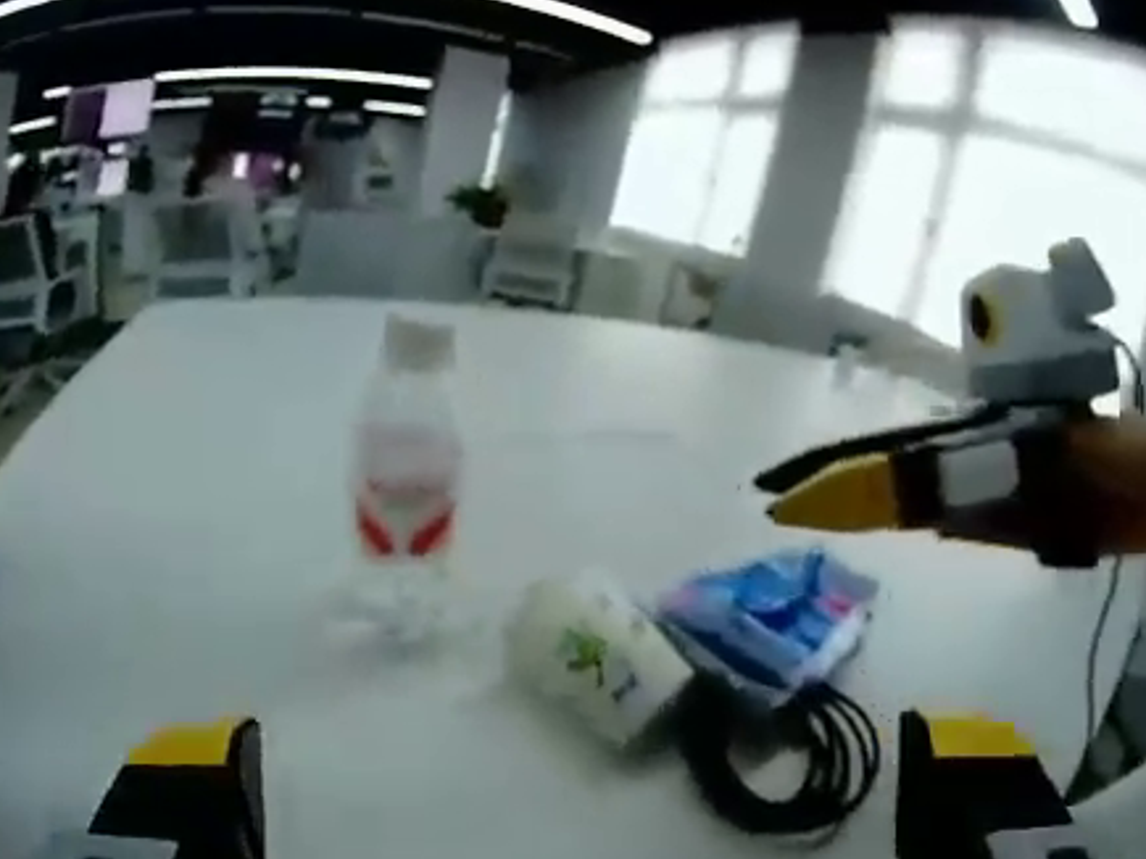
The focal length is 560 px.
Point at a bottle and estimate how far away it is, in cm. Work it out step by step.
Location: (407, 475)
Endpoints: (354, 478), (459, 478)
Size in pixels = 459 - 354 = 105 px
Physical size: about 5.0 cm
Distance = focal length * physical size / size in pixels = 560 * 5.0 / 105 = 26.7 cm
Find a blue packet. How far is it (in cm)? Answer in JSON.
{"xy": [767, 625], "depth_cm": 29.8}
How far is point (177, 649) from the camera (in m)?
0.247
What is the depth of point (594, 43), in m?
4.094
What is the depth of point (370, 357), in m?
0.709
